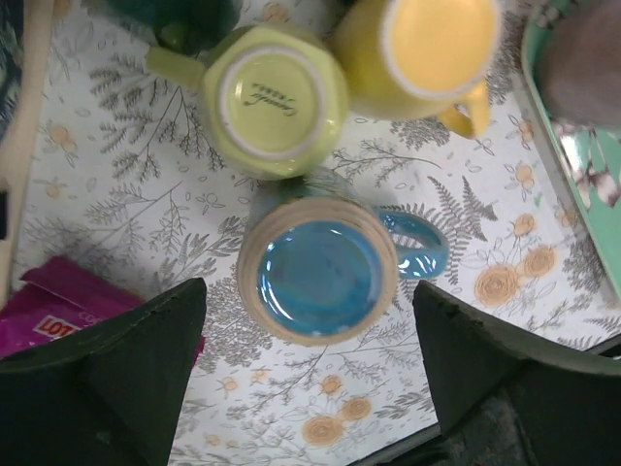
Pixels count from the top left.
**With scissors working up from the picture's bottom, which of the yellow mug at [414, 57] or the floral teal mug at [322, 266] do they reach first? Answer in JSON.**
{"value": "the floral teal mug"}

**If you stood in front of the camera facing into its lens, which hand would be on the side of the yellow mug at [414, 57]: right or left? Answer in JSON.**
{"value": "left"}

